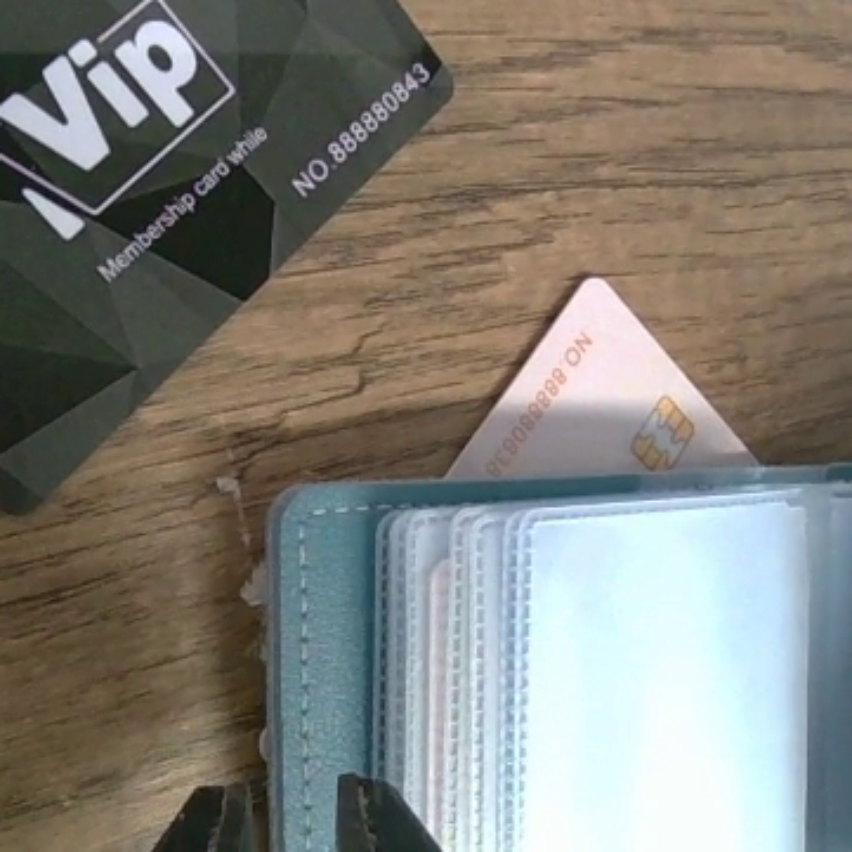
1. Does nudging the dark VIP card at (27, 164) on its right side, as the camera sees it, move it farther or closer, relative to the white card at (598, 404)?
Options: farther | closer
farther
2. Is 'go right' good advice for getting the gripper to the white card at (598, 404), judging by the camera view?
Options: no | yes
yes
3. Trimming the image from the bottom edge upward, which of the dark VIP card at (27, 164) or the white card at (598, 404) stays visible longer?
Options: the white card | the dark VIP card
the dark VIP card
